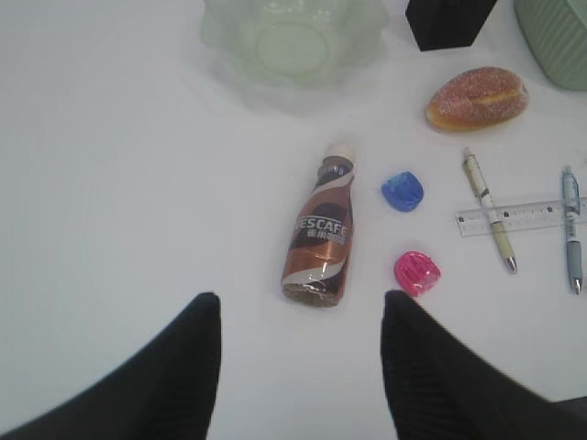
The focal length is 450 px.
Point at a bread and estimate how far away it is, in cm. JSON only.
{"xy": [486, 96], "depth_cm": 48.4}
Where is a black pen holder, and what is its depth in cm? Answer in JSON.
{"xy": [441, 23], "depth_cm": 54.2}
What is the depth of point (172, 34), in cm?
56.9
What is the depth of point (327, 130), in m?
0.52
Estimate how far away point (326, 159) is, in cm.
45.9
